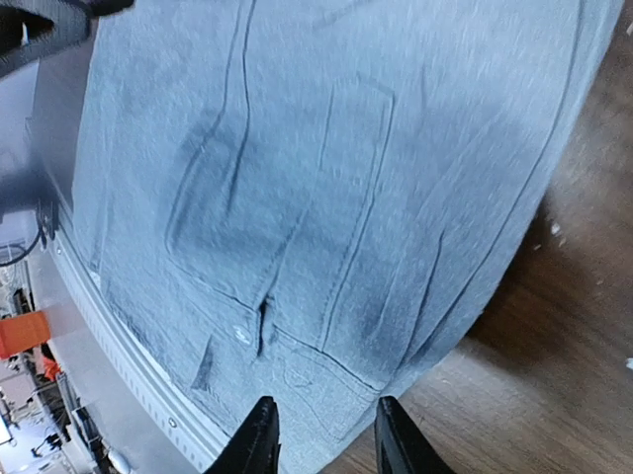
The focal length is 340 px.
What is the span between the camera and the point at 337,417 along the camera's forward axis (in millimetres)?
140

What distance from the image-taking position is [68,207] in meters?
0.31

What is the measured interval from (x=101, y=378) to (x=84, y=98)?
0.36m

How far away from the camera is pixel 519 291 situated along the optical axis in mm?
96

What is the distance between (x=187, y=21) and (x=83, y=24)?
74 millimetres

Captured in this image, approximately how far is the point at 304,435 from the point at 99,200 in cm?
23.6

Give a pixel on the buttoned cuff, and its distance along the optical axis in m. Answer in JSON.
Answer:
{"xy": [242, 335], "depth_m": 0.167}

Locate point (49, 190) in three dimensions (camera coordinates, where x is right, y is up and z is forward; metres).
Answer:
(-0.366, 0.061, 0.347)

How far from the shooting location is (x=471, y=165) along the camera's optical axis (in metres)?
0.09

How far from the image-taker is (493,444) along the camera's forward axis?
107 mm

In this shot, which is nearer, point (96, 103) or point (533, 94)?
point (533, 94)

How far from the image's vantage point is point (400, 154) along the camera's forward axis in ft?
0.34

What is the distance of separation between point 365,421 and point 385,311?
0.189 feet

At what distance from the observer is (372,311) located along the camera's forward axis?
11.8 centimetres

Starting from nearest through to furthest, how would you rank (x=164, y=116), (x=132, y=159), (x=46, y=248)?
(x=164, y=116)
(x=132, y=159)
(x=46, y=248)

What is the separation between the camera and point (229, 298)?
0.17m

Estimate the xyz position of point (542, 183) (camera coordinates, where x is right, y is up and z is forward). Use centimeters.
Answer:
(6.3, 1.5, 8.0)

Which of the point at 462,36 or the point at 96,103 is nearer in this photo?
the point at 462,36
